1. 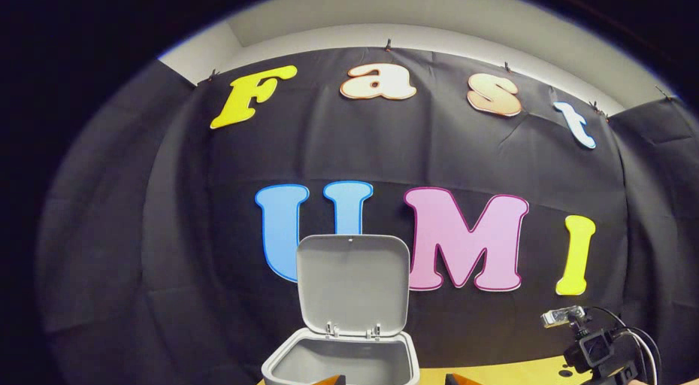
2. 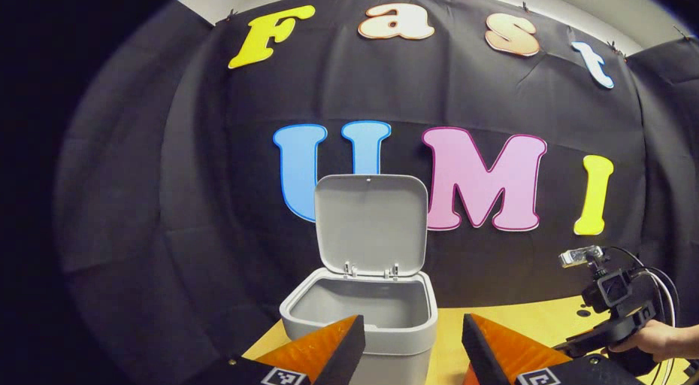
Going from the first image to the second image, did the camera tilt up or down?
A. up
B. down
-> B
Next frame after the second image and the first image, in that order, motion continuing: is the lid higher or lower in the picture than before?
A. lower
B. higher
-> A
